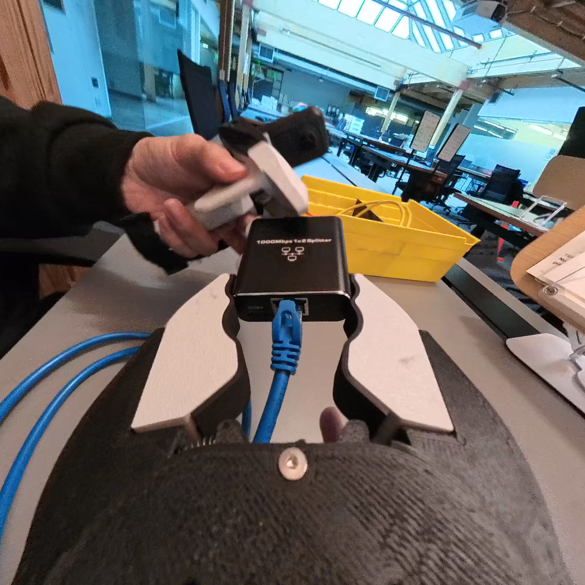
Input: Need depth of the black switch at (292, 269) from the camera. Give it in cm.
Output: 11.5 cm.
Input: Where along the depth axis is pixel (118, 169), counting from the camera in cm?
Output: 19.6 cm.
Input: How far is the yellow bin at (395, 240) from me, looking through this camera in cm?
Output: 39.1 cm.
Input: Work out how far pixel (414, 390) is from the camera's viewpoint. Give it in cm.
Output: 6.9 cm.
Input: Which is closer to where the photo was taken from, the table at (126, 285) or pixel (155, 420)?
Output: Pixel (155, 420).
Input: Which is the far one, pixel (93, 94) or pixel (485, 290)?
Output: Pixel (93, 94).
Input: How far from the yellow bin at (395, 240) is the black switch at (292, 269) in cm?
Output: 33.0 cm.
